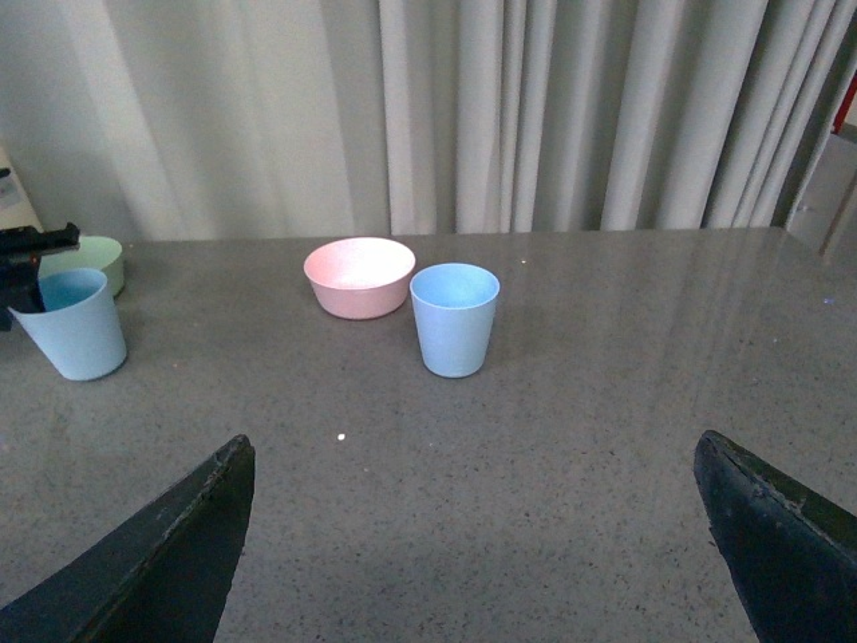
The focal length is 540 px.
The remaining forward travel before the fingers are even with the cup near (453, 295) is 372 mm.
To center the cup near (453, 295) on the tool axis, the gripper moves 13 mm to the right and 155 mm down.
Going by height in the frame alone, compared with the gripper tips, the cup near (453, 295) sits higher.
